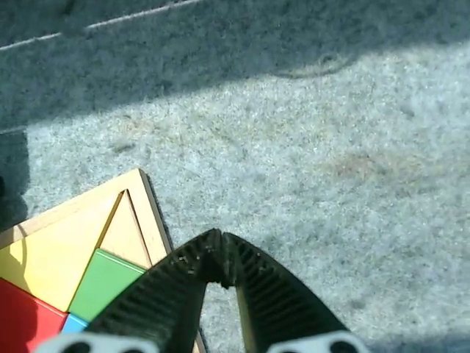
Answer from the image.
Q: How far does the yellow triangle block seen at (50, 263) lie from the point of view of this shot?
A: Approx. 18.4 centimeters.
